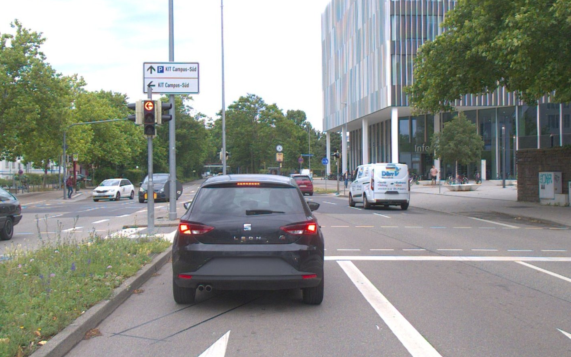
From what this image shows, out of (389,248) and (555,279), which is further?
(389,248)

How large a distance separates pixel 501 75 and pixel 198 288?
23.7 meters

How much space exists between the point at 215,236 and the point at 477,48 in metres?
18.0

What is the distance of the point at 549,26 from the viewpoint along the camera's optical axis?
20.6 meters

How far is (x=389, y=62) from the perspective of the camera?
70.4 m

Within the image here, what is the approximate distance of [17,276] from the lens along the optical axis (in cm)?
787

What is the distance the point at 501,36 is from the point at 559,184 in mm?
8996

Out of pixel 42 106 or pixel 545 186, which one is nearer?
pixel 545 186

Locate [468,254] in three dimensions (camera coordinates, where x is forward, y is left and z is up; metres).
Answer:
(11.94, -3.33, -1.33)

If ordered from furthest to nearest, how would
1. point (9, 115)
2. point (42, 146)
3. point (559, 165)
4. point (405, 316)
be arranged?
point (42, 146) > point (9, 115) > point (559, 165) > point (405, 316)

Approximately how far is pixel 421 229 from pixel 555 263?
22.7 feet

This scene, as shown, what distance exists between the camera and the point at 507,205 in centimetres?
2769

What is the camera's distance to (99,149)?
73.7m

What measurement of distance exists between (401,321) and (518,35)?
15338 millimetres

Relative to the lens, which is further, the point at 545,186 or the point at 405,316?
the point at 545,186

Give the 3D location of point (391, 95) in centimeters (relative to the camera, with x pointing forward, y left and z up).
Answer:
(7068, -1152, 859)

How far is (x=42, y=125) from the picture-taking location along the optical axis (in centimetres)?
4957

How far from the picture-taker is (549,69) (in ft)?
67.1

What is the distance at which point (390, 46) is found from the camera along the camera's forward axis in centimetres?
7037

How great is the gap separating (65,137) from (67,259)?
149 ft

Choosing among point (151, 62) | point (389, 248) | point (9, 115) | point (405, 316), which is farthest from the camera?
point (9, 115)

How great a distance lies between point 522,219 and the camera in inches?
866

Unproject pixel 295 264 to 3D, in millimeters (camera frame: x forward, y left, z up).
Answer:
(6868, -111, -868)
